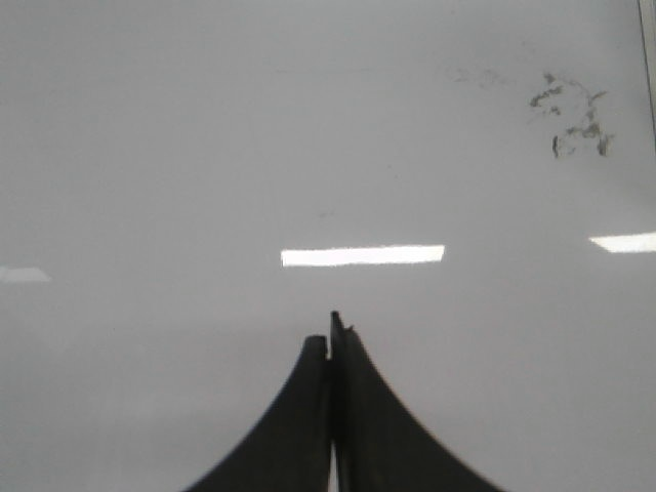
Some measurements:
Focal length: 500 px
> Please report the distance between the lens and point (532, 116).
33.5 centimeters
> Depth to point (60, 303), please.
32.5 centimeters
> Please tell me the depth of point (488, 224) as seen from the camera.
32.8 centimeters
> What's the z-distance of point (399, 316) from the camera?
32.3 centimeters
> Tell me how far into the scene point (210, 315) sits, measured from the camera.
32.3 centimeters
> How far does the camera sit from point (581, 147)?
33.3 centimeters
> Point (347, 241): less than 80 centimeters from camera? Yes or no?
Yes
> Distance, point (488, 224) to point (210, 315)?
18.8 centimeters
